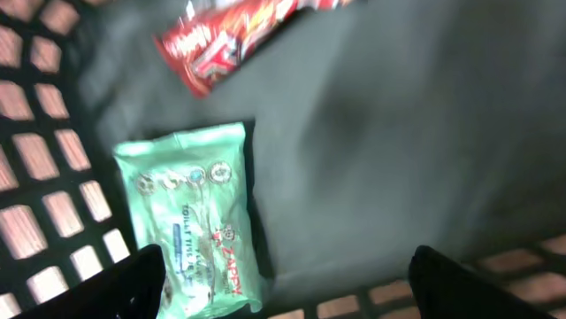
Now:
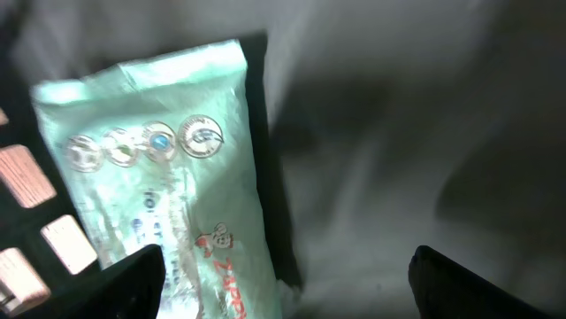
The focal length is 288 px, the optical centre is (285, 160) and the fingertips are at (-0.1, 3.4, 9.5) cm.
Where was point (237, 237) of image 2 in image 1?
[237, 233]
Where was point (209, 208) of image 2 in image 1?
[222, 215]
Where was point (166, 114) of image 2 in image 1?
[200, 160]
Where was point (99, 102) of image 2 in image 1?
[158, 154]
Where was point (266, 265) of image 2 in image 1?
[253, 255]
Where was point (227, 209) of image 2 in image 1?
[232, 216]
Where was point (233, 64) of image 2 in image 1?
[238, 134]
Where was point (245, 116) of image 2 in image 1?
[243, 163]
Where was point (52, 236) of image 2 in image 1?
[108, 240]
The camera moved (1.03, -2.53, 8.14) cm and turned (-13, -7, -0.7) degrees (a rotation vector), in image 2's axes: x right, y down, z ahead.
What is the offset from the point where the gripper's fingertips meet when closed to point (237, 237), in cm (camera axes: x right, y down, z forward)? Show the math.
Same point in image 1: (237, 233)
Lens distortion: small
Corrected for the turn = (237, 233) rotated by (13, 7, 0.7) degrees = (273, 165)
Disparity in y = 165 - 237 = -72 px
Pixels from centre = 165 - 160 = 5 px
Depth = (focal length * move down - pixels from centre * move ahead) / disparity = (288 * (-2.53) - 5 * 8.14) / (-72) = (-728.64 - 40.7) / (-72) = -769.34 / (-72) = 10.7 cm
Right of the camera = (x - centre x) * depth / focal length = (237 - 285) * 10.7 / 288 = -1.8 cm
Down from the camera = (y - centre y) * depth / focal length = (237 - 160) * 10.7 / 288 = 2.9 cm
Offset = (right, down, depth) - fingertips = (-1.8, 2.9, 10.7) - (-0.1, 3.4, 9.5) = (-1.7, -0.5, 1.2) cm
Would closing now pinch that exact spot? maybe
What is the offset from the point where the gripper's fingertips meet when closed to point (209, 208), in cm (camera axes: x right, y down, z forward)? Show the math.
Same point in image 1: (222, 215)
Lens distortion: small
Corrected for the turn = (222, 215) rotated by (13, 7, 0.7) degrees = (259, 148)
Disparity in y = 148 - 208 = -60 px
Pixels from centre = 148 - 160 = -12 px
Depth = (focal length * move down - pixels from centre * move ahead) / disparity = (288 * (-2.53) - (-12) * 8.14) / (-60) = (-728.64 - (-97.68)) / (-60) = -630.96 / (-60) = 10.5 cm
Right of the camera = (x - centre x) * depth / focal length = (209 - 285) * 10.5 / 288 = -2.8 cm
Down from the camera = (y - centre y) * depth / focal length = (208 - 160) * 10.5 / 288 = 1.8 cm
Offset = (right, down, depth) - fingertips = (-2.8, 1.8, 10.5) - (-0.1, 3.4, 9.5) = (-2.7, -1.6, 1.0) cm
Would closing now pinch that exact spot? no
